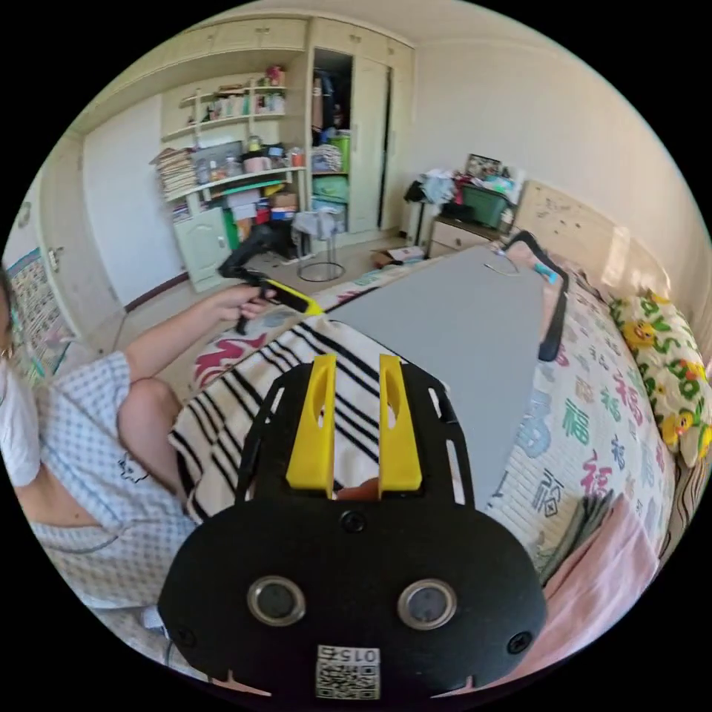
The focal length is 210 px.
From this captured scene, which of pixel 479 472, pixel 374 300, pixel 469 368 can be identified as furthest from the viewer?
pixel 374 300

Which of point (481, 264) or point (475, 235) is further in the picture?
point (475, 235)

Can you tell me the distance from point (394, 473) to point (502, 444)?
1.122ft

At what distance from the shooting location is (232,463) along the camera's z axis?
238mm

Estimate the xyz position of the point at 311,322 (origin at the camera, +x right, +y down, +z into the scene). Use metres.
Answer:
(-0.091, -0.081, 0.447)

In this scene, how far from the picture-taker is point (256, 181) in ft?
4.721

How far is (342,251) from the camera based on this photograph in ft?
7.325

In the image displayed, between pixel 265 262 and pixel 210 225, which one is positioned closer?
pixel 210 225

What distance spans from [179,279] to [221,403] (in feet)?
8.585

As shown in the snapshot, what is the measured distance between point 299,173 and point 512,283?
203.1cm

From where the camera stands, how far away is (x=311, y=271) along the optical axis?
1861 millimetres

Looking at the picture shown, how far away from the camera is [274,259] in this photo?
6.854 feet

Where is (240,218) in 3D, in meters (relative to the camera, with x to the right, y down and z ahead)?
(-1.153, -1.437, 1.669)

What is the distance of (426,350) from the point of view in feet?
1.391

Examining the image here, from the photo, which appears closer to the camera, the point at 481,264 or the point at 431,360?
the point at 431,360

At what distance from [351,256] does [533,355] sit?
2.097 metres

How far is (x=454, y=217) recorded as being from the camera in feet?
5.021

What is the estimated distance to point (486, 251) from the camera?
3.384ft

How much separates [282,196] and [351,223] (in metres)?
0.861

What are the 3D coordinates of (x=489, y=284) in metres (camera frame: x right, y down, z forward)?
(0.536, -0.295, 0.693)

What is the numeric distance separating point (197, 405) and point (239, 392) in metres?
0.085

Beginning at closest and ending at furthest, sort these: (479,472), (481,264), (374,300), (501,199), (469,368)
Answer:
(479,472), (469,368), (374,300), (481,264), (501,199)

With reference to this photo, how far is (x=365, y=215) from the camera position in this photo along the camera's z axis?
85.73 inches
